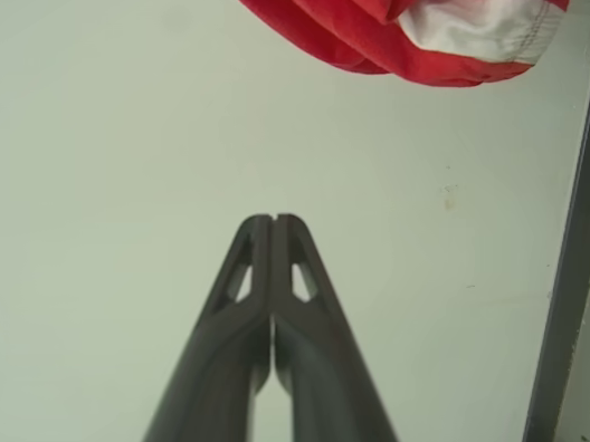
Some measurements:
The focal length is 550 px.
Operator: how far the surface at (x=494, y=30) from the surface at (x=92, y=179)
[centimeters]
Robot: Around 48.6 cm.
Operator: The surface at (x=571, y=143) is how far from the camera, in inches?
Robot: Estimated at 25.5 in.
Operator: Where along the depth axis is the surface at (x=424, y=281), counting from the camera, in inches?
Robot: About 27.7 in.
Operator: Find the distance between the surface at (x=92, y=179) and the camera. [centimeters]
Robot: 57.5 cm from the camera.
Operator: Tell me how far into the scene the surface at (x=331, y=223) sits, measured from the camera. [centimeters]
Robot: 64.4 cm from the camera.
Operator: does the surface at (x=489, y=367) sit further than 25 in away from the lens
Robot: Yes.
